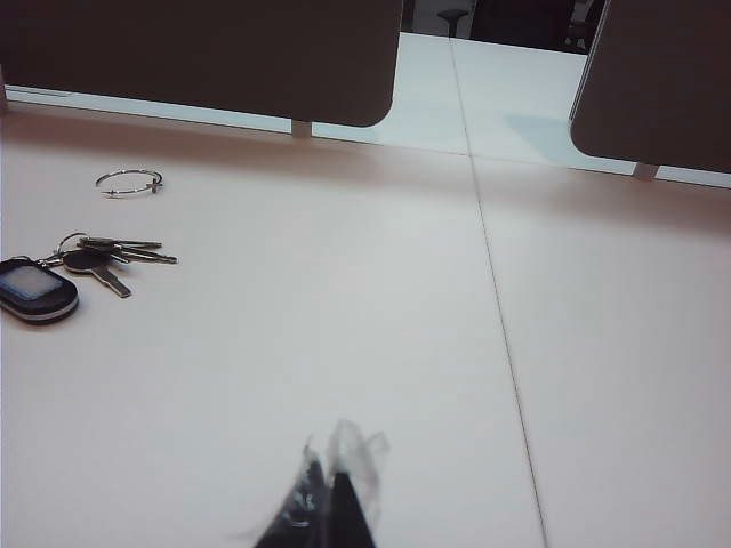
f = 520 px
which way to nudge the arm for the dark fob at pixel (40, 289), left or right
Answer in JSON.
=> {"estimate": "left"}
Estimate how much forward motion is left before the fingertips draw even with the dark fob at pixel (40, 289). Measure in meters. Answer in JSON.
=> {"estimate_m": 0.213}
